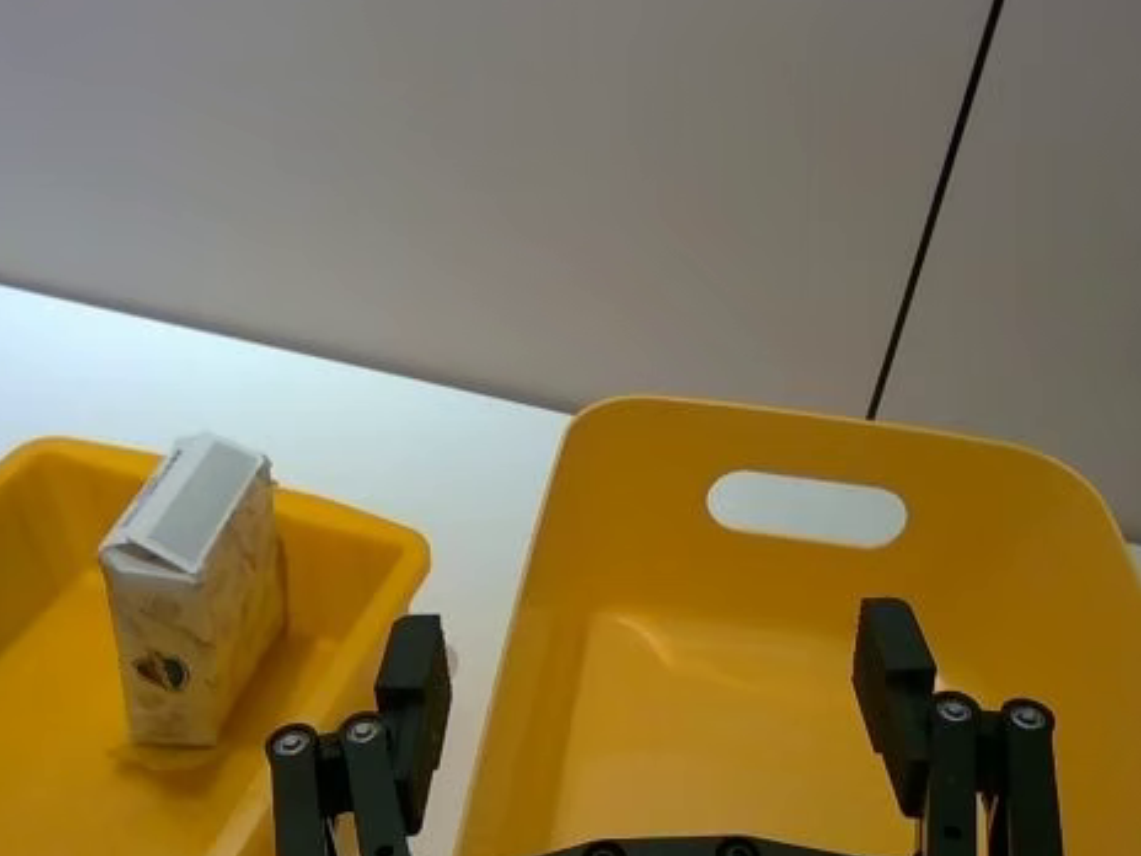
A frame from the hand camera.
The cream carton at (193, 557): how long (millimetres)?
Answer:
Approximately 113mm
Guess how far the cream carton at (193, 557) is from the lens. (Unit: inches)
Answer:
Approximately 12.0in
